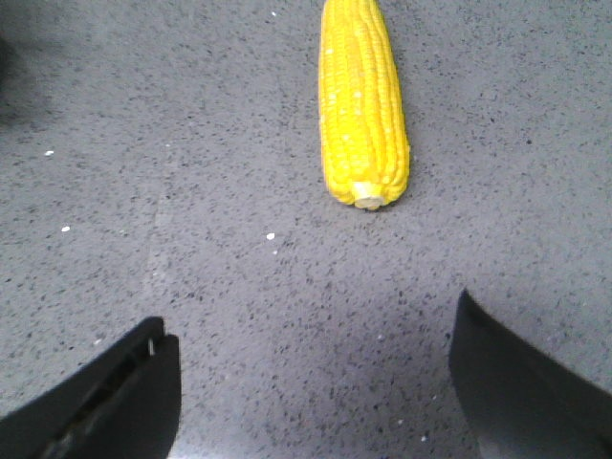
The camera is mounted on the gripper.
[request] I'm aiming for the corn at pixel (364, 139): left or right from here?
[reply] Pretty sure it's right.
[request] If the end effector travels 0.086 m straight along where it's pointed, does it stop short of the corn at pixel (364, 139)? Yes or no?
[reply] yes
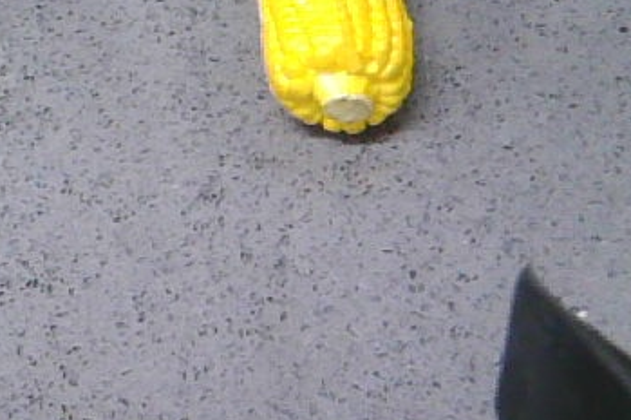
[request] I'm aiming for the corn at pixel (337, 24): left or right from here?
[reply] Pretty sure it's right.
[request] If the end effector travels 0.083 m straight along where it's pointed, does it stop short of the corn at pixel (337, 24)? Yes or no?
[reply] yes
